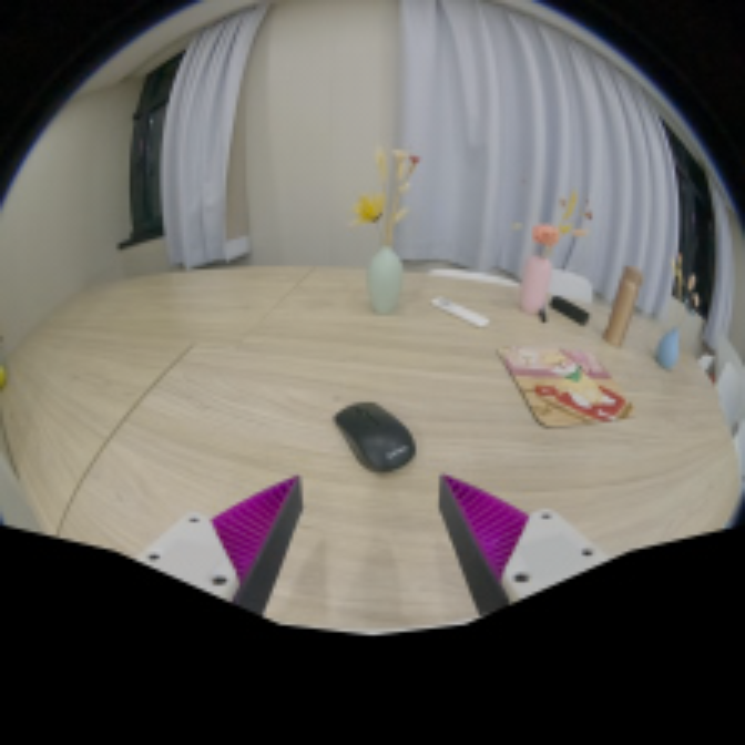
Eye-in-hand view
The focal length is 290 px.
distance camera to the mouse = 0.289 metres
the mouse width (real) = 0.052 metres
